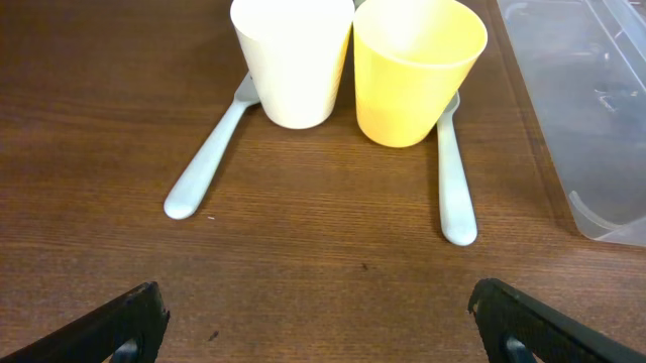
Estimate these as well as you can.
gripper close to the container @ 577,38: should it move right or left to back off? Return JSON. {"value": "left"}
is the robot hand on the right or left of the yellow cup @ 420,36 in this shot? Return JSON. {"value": "left"}
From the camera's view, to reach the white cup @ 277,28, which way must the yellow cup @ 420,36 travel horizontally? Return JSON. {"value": "left"}
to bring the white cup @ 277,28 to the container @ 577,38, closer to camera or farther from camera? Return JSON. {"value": "farther"}
